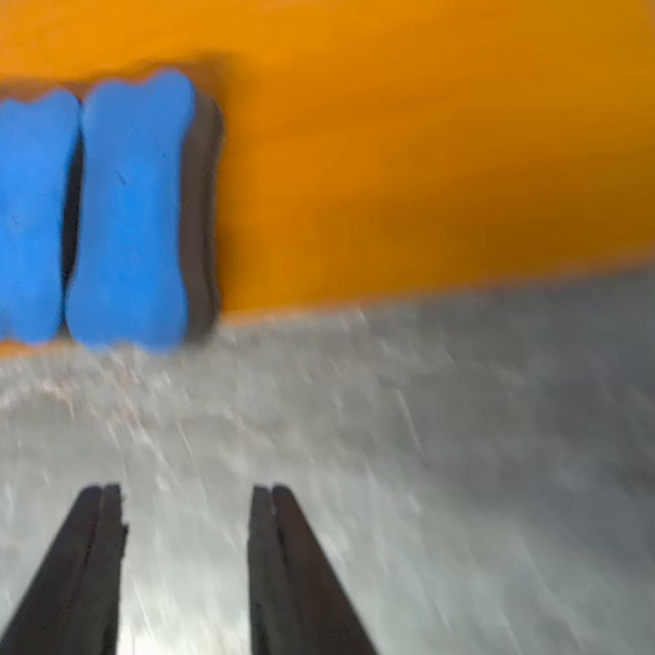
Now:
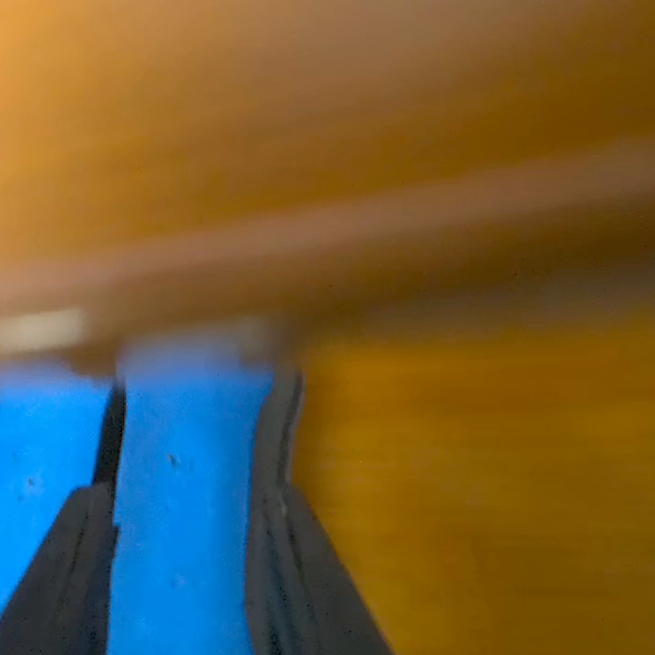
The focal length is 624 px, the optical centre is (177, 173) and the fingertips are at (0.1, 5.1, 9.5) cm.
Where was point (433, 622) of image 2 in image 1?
[316, 265]
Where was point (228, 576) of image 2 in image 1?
[166, 243]
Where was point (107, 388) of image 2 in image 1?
[70, 143]
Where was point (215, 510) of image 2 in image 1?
[154, 205]
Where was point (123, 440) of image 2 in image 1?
[84, 176]
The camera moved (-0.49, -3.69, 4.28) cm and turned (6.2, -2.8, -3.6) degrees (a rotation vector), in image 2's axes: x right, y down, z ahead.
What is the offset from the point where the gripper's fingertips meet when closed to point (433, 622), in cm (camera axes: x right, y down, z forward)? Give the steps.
Match in image 1: (316, 265)
Lens distortion: small
Without the rotation = (316, 265) rotated by (-6.2, 2.8, 3.6) degrees = (344, 347)
Parallax in y = 347 - 622 = -275 px
Pixels from centre = 347 - 173 = 174 px
Depth = (focal length * move down - pixels from centre * move ahead) / parallax = (624 * (-3.69) - 174 * 4.28) / (-275) = (-2302.56 - 744.72) / (-275) = -3047.28 / (-275) = 11.1 cm
Right of the camera ~ 4.6 cm
Down from the camera ~ 7.5 cm
From the fingertips = (right, down, depth) - fingertips = (4.6, 7.5, 11.1) - (0.1, 5.1, 9.5) = (4.5, 2.4, 1.6) cm
Would the fingertips close on that exact spot? no
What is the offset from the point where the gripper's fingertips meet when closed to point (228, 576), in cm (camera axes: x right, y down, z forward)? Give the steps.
Match in image 1: (166, 243)
Lens distortion: small
Without the rotation = (166, 243) rotated by (-6.2, 2.8, 3.6) degrees = (190, 313)
Parallax in y = 313 - 576 = -263 px
Pixels from centre = 313 - 173 = 140 px
Depth = (focal length * move down - pixels from centre * move ahead) / parallax = (624 * (-3.69) - 140 * 4.28) / (-263) = (-2302.56 - 599.2) / (-263) = -2901.76 / (-263) = 11.0 cm
Right of the camera ~ 0.9 cm
Down from the camera ~ 6.6 cm
From the fingertips = (right, down, depth) - fingertips = (0.9, 6.6, 11.0) - (0.1, 5.1, 9.5) = (0.8, 1.5, 1.5) cm
Would the fingertips close on that exact spot? no
